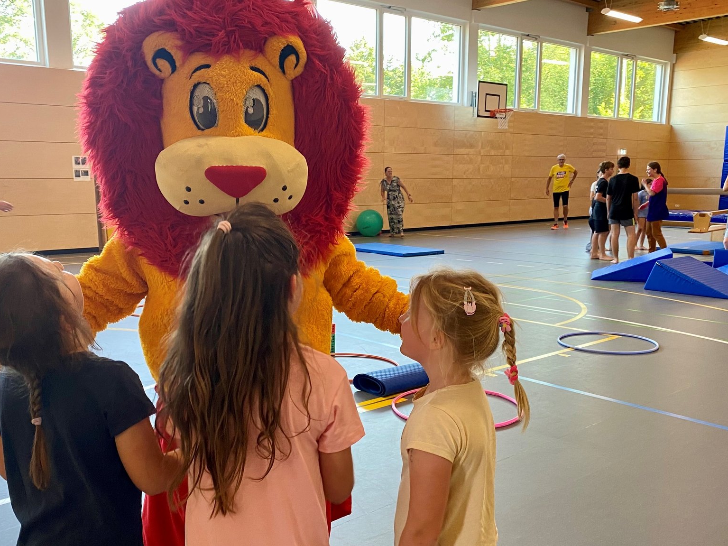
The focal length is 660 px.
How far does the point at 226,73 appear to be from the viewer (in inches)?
74.8

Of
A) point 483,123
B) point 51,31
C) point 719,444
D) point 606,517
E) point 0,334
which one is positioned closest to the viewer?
point 0,334

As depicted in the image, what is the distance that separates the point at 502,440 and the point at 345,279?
1629 mm

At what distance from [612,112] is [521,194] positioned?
4640 millimetres

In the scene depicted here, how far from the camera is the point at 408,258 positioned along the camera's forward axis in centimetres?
1035

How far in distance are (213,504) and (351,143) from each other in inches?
47.1

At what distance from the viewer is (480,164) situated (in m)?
16.8

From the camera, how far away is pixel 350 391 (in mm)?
1383

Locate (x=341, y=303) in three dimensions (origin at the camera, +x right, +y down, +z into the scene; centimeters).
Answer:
(-8, 10, 227)

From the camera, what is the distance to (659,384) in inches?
171

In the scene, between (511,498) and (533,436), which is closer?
(511,498)

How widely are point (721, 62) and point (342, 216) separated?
22.2 metres

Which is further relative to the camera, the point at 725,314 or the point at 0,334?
the point at 725,314

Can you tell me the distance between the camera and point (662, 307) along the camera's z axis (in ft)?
22.7

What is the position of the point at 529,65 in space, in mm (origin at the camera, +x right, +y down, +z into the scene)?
(4369, -5458, 17459)

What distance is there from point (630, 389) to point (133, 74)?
357 centimetres

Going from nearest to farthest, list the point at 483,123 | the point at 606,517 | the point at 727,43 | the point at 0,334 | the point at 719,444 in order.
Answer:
1. the point at 0,334
2. the point at 606,517
3. the point at 719,444
4. the point at 483,123
5. the point at 727,43

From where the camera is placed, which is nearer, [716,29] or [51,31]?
[51,31]

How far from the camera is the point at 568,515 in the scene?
8.67ft

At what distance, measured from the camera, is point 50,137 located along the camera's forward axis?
1037 cm

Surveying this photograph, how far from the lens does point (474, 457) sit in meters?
1.47

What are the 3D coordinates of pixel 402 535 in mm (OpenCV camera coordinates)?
(84, 571, 1442)

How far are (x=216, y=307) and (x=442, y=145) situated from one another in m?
15.1
